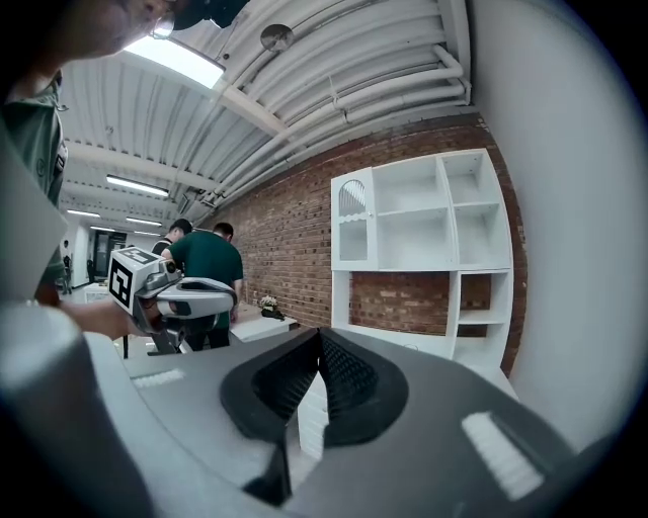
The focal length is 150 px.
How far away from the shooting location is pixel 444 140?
2.974 ft

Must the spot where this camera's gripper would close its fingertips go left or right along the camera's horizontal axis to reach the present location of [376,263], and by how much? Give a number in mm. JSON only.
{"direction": "right", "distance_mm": 328}

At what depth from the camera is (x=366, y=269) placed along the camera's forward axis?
900 millimetres

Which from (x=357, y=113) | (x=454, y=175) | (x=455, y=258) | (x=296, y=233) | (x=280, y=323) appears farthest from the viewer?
(x=296, y=233)

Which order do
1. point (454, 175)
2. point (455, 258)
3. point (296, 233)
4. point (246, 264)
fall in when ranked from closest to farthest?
point (455, 258)
point (454, 175)
point (296, 233)
point (246, 264)

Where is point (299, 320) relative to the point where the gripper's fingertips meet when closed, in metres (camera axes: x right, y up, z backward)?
(-0.236, -0.680, -1.495)

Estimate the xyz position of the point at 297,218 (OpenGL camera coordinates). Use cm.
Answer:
(-27.9, 41.4, -173.6)

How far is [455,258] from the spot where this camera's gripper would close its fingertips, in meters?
0.890

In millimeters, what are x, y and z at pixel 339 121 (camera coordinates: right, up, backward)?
(169, 1211, -1148)

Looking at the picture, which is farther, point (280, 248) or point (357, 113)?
point (280, 248)

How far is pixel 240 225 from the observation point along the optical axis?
249.7 cm

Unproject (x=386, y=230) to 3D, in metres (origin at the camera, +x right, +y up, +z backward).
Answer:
(0.480, 0.174, -1.076)

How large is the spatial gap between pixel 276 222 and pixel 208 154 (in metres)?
1.720

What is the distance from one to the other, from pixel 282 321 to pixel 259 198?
1818mm

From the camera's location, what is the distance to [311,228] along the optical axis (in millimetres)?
1609

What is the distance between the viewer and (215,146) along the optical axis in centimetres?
173.7

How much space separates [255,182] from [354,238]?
83.94 inches

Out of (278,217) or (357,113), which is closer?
(357,113)

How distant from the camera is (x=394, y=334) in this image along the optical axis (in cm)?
97.8

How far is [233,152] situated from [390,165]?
2324 millimetres

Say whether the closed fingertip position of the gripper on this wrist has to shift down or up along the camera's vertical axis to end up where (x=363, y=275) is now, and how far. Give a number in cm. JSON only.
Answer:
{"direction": "down", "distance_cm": 13.0}

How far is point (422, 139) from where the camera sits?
101.4cm

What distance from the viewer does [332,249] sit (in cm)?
105.0

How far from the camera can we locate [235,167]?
2301 mm

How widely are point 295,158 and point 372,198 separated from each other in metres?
1.293

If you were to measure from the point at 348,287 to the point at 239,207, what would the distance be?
2.498m

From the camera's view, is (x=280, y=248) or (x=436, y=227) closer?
(x=436, y=227)
